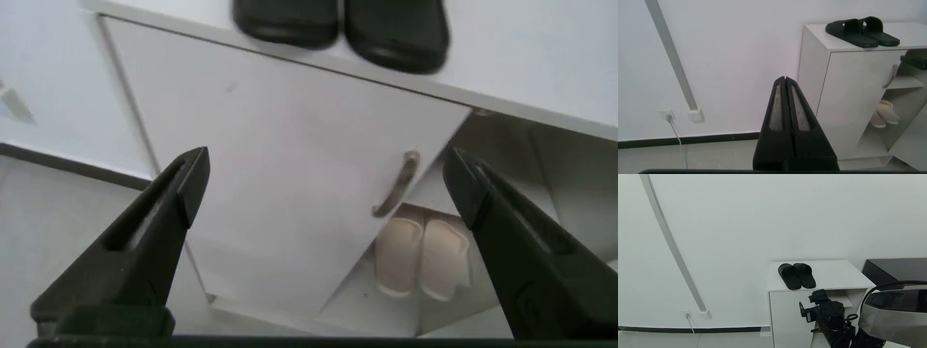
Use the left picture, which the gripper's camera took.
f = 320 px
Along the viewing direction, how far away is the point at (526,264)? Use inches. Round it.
3in

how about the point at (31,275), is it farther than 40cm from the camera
yes

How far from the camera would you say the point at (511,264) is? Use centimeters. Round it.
9cm

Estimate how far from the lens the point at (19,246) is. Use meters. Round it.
0.77m

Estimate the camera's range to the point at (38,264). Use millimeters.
753mm

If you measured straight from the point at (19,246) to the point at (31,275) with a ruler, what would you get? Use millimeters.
89mm

